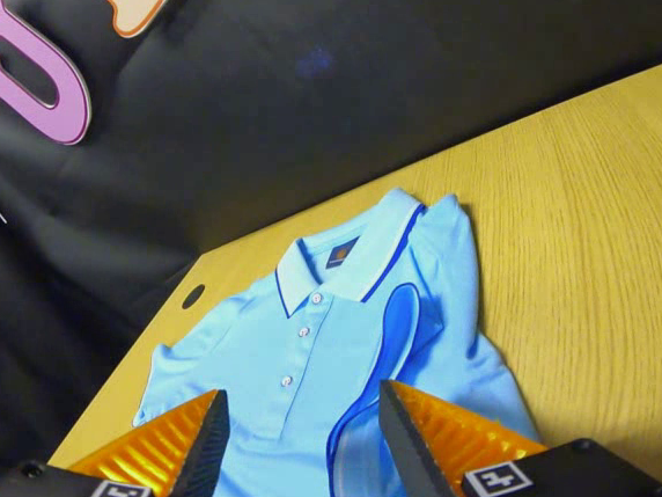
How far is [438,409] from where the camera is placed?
117 millimetres

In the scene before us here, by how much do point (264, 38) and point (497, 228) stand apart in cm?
30.1

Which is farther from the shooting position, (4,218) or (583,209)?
(4,218)

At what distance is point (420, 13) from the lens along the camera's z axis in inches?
10.37

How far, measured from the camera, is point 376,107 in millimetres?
360

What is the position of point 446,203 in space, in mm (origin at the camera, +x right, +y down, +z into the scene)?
(95, -41, 293)

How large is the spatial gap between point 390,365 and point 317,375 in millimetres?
68

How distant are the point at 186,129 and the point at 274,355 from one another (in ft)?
1.12

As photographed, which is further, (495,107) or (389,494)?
(495,107)

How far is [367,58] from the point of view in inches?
12.46

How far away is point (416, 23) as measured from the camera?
0.27m

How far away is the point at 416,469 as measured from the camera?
0.09m

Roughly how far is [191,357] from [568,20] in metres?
0.56

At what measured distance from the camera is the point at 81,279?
2.658ft

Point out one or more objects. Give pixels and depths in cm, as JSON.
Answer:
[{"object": "placket", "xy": [301, 340], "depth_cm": 29.2}]

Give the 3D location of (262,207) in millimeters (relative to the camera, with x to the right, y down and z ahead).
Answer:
(-100, -67, 531)

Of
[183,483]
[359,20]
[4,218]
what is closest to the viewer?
[183,483]

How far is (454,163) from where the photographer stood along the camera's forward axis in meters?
0.36
